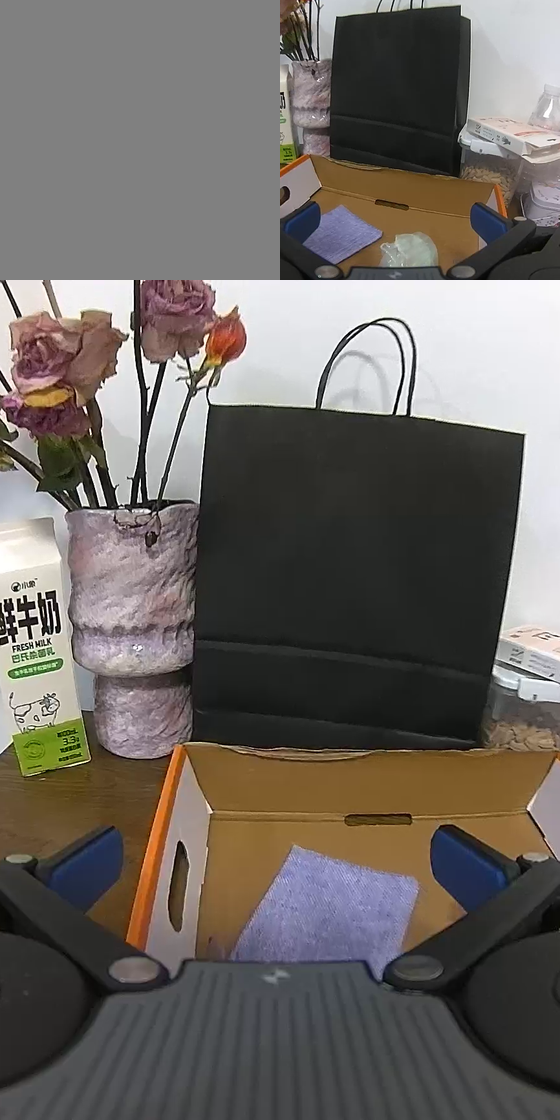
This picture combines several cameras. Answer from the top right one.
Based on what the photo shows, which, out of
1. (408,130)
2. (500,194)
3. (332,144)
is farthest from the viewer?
(332,144)

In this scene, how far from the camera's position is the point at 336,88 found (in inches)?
16.57

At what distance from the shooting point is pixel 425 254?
0.218 metres

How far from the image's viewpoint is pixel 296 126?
496mm

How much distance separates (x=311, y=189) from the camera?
37.3 centimetres

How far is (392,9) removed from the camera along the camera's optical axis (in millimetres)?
444

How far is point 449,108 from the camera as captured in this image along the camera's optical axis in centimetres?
34.7

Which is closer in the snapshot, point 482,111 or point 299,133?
point 482,111

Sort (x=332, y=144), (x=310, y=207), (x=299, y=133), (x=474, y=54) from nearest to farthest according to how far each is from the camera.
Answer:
1. (x=310, y=207)
2. (x=474, y=54)
3. (x=332, y=144)
4. (x=299, y=133)

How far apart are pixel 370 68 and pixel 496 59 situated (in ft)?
0.772

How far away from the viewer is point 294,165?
0.343 metres

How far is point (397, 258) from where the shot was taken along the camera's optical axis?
0.207 meters

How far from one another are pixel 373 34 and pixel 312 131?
0.833ft

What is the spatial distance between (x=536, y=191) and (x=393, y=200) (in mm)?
238

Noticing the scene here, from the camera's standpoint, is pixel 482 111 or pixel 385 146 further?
pixel 482 111

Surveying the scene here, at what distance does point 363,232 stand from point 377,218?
0.045 metres

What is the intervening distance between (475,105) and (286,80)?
40.5 cm

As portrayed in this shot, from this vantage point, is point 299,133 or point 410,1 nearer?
point 410,1

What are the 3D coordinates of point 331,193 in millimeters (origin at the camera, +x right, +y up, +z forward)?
(-160, -97, 391)

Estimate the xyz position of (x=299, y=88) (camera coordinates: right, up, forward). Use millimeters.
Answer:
(-251, 112, 430)

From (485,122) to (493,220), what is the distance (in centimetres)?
28.1

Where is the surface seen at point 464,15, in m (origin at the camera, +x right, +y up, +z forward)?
(0.092, 0.243, 0.401)

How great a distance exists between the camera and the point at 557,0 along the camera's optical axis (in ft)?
1.063
